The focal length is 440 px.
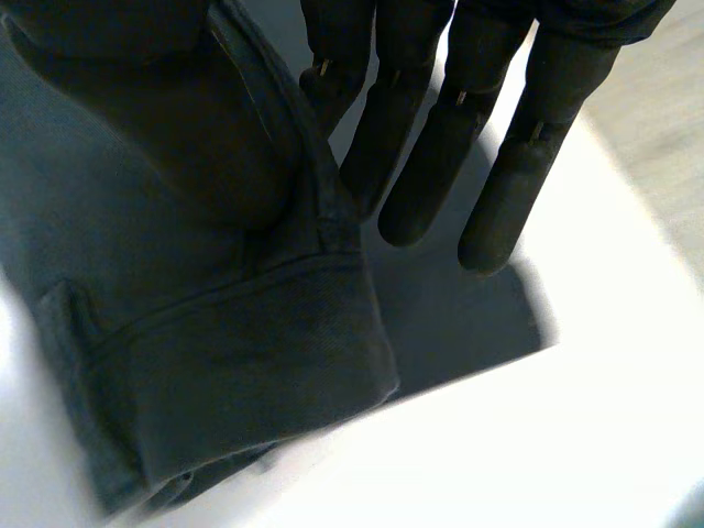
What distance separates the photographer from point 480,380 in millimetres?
362

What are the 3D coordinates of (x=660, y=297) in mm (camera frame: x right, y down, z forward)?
(354, 42, 486)

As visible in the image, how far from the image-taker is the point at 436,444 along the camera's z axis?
0.337 m

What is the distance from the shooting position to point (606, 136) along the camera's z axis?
572 mm

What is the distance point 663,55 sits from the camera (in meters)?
0.510

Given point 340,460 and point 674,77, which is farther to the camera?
point 674,77

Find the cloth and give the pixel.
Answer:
(199, 364)

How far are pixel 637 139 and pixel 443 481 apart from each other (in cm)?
49.0

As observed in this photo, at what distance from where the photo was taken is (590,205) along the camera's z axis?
493 millimetres

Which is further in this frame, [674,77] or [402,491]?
[674,77]

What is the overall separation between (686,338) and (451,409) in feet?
1.063

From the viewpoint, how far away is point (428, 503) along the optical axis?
12.75 inches

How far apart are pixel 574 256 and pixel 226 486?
386mm

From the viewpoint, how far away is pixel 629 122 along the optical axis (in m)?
0.551

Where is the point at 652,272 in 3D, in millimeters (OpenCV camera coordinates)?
(354, 14, 498)

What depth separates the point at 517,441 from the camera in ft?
1.186

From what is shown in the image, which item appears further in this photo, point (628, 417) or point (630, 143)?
point (630, 143)

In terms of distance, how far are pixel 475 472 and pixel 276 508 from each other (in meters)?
0.160
